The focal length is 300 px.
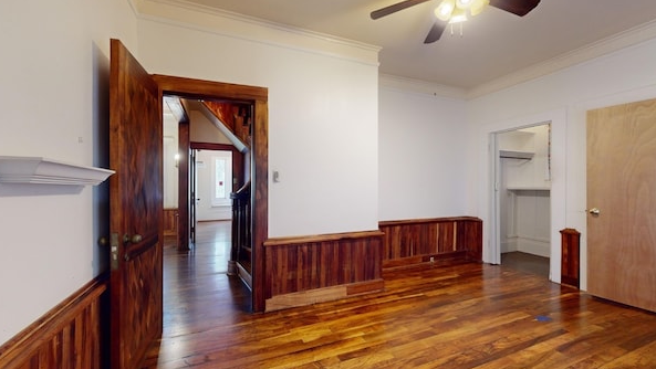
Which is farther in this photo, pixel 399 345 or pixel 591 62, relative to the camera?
pixel 591 62

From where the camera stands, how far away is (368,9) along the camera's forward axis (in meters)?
2.58

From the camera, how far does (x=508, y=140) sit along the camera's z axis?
5.11 metres

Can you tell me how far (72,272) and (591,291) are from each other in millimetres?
4385

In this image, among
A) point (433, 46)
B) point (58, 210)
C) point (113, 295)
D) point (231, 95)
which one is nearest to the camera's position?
point (58, 210)

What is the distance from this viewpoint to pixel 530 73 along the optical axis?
388 centimetres

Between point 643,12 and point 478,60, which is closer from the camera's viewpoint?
point 643,12

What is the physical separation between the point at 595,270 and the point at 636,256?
38 centimetres

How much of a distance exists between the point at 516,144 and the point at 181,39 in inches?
206

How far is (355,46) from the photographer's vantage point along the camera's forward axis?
319cm

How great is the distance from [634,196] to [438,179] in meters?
2.09

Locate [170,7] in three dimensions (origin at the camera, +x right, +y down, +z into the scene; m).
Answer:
(-1.29, -1.46, 2.43)

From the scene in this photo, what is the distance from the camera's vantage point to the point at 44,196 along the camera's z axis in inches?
43.5

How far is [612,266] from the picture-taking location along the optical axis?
3019mm

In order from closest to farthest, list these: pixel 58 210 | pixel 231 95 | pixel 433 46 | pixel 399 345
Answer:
pixel 58 210
pixel 399 345
pixel 231 95
pixel 433 46

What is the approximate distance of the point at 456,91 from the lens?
468cm

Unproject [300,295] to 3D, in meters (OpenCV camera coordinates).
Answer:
(-0.27, 1.08, 2.89)

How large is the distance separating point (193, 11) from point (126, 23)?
23.4 inches

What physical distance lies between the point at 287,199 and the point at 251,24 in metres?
1.64

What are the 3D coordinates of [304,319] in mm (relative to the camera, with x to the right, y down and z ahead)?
(-203, 1177, 2578)

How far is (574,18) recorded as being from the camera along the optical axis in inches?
108

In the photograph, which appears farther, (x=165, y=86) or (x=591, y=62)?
(x=591, y=62)

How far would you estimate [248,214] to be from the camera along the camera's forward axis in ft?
12.2
